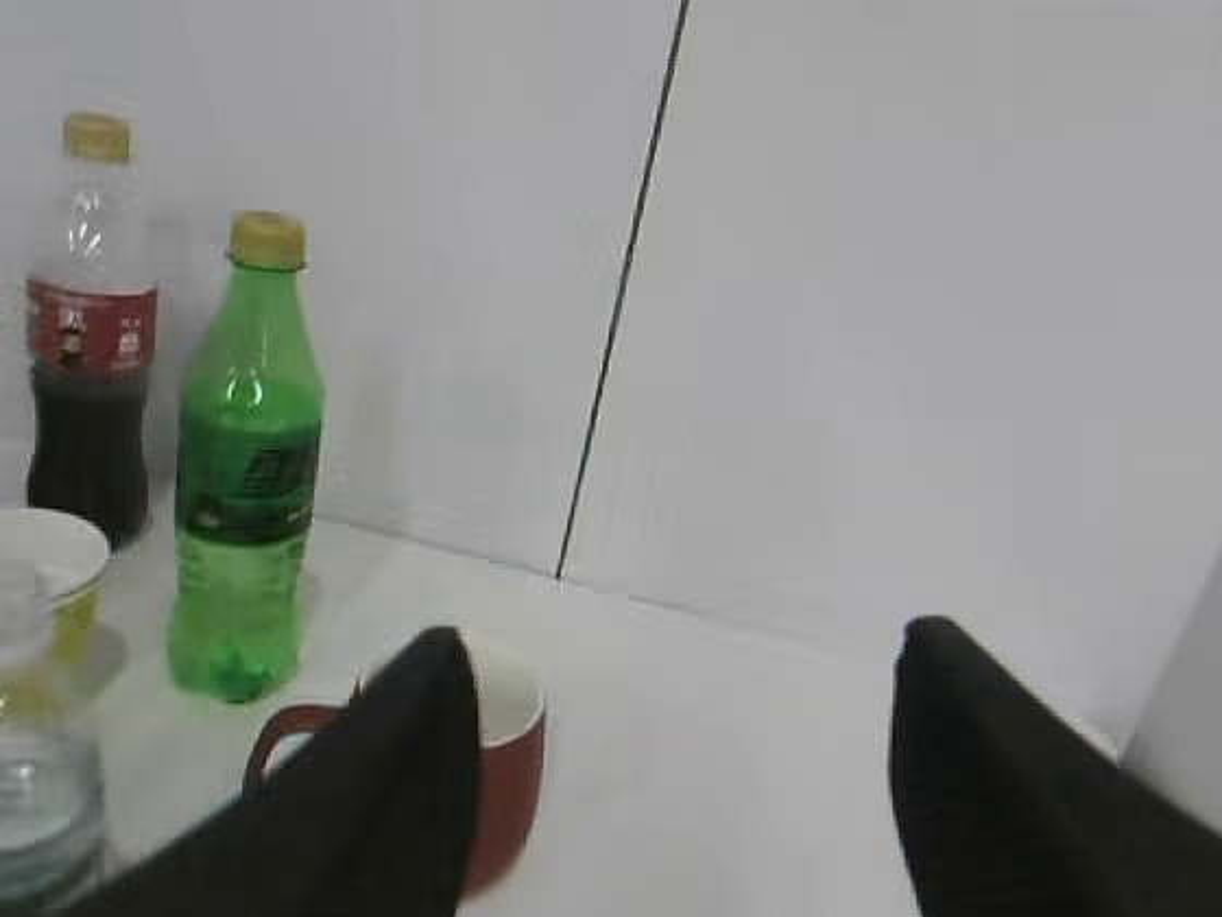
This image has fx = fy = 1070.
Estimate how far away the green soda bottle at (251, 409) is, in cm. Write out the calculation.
Physical size ≈ 22.6 cm
Edge pixels: (224, 696), (270, 214)
Size in the image = √((270 − 224)² + (696 − 214)²) = 484 px
Distance = focal length × physical size ÷ size in the image = 1070 × 22.6 ÷ 484 = 50.0 cm
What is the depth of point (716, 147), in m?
0.588
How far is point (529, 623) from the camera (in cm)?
61.9
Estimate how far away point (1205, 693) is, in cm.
66.8
